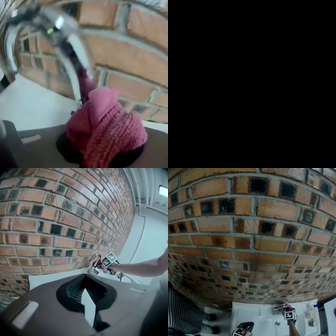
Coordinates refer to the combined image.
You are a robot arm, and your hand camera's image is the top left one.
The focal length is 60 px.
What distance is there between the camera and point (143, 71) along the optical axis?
79 mm

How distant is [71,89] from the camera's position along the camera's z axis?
0.613 ft

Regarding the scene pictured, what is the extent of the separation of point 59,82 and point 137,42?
0.653 feet

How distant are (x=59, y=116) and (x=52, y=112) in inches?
1.24

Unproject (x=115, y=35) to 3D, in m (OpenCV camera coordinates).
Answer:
(0.041, -0.072, 0.074)

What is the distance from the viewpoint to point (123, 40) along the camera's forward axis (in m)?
0.073

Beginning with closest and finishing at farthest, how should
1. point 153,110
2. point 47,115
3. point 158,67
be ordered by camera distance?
point 158,67, point 153,110, point 47,115

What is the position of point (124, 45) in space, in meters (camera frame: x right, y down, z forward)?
(0.057, -0.059, 0.076)

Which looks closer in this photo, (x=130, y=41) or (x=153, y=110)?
(x=130, y=41)

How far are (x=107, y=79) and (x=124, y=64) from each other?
1.74 inches

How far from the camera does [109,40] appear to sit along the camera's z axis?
83mm

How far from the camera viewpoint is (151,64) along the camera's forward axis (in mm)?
67

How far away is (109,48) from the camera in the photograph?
8.9 centimetres

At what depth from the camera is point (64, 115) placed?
19.4cm

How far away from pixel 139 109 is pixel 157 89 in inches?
2.91

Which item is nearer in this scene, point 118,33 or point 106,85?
point 118,33

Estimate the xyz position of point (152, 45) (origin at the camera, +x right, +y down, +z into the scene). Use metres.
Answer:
(0.096, -0.061, 0.053)

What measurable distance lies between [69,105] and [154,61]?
0.242 meters

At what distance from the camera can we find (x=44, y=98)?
0.772 ft

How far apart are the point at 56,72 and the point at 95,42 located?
0.121m

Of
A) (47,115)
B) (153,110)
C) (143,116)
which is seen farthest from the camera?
(47,115)

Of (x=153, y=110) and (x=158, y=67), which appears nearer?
(x=158, y=67)

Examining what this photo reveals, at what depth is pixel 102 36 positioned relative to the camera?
84mm
